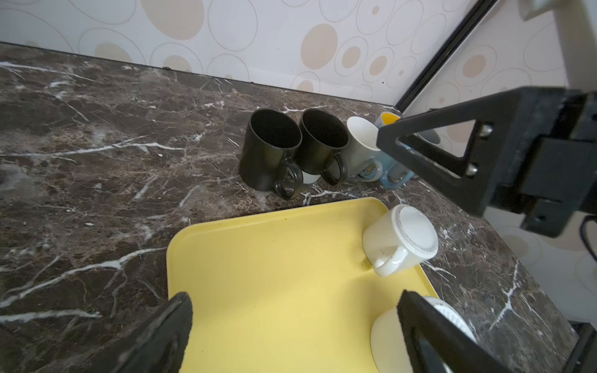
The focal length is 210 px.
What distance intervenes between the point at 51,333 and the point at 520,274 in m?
0.80

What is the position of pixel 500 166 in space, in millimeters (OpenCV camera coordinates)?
(109, -10, 111)

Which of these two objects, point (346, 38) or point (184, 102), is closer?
point (184, 102)

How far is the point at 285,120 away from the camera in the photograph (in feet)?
1.10

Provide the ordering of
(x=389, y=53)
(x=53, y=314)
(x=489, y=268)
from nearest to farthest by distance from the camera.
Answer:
(x=53, y=314)
(x=489, y=268)
(x=389, y=53)

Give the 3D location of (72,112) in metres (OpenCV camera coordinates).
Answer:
(-0.330, -0.103, 0.308)

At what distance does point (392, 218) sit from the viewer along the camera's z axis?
0.31m

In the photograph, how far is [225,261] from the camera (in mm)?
268

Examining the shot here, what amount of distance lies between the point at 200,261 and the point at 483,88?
2.750ft

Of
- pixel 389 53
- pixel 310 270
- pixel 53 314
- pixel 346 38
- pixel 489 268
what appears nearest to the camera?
pixel 53 314

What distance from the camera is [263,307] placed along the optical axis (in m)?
0.26

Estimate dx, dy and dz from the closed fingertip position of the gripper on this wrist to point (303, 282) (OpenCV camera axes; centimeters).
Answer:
(1.1, 7.3, 19.6)

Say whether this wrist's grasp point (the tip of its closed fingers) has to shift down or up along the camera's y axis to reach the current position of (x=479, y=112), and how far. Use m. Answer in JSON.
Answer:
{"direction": "up", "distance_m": 0.090}

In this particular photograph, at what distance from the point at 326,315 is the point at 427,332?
232 millimetres

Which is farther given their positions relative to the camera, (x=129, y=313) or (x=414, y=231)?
(x=414, y=231)

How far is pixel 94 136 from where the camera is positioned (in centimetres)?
30.1

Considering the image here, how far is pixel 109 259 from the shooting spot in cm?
22.9

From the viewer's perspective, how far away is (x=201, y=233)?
273 mm

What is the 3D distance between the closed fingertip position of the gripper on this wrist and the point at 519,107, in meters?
0.14

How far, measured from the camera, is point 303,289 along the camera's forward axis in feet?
0.94

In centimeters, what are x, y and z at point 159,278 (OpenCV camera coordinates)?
(-15.4, 9.6, 23.6)

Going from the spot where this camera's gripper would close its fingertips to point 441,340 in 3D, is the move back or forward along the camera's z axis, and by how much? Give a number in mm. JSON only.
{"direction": "back", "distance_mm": 27}

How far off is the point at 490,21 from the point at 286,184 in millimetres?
742

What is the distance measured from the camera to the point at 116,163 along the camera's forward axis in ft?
0.95

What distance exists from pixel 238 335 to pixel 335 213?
0.751ft

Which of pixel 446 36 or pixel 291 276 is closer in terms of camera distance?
pixel 291 276

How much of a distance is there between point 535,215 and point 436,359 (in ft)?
0.29
